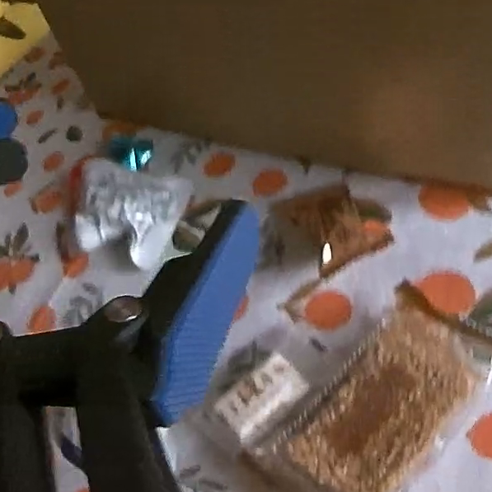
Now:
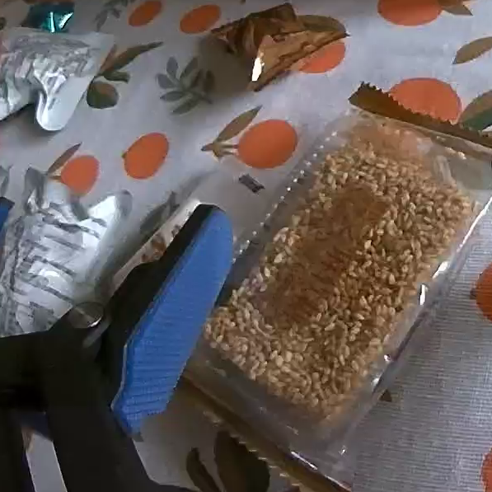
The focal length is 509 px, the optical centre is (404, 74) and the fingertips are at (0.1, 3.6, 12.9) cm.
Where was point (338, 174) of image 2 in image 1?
[384, 354]
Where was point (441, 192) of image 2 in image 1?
[454, 371]
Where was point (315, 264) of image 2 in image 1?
[366, 414]
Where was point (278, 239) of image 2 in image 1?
[341, 395]
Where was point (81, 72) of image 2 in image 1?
[166, 216]
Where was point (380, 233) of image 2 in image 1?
[411, 398]
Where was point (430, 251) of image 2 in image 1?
[443, 412]
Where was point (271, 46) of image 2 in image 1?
[337, 244]
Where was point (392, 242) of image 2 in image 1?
[418, 405]
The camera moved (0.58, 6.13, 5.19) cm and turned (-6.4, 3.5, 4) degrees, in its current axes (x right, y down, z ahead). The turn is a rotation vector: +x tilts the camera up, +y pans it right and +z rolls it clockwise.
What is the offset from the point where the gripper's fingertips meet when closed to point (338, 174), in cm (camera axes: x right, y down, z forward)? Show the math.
Match in image 1: (384, 354)
Lens distortion: too large to triangulate
Depth ≈ 12.9 cm
Right of the camera = (x − centre x) × depth / focal length = (338 − 404) × 12.9 / 509 = -1.7 cm
Down from the camera = (y − centre y) × depth / focal length = (174 − 74) × 12.9 / 509 = 2.5 cm
From the fingertips = (right, down, depth) − fingertips = (-1.7, 2.5, 12.9) − (0.1, 3.6, 12.9) = (-1.8, -1.1, 0.0) cm
Is that point where the fingertips would close? maybe
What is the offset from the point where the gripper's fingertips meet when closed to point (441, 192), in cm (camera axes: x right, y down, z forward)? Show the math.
Match in image 1: (454, 371)
Lens distortion: too large to triangulate
Depth ≈ 12.3 cm
Right of the camera = (x − centre x) × depth / focal length = (441 − 404) × 12.3 / 509 = 0.9 cm
Down from the camera = (y − centre y) × depth / focal length = (192 − 74) × 12.3 / 509 = 2.9 cm
From the fingertips = (right, down, depth) − fingertips = (0.9, 2.9, 12.3) − (0.1, 3.6, 12.9) = (0.8, -0.7, -0.6) cm
Is that point where the fingertips would close? yes
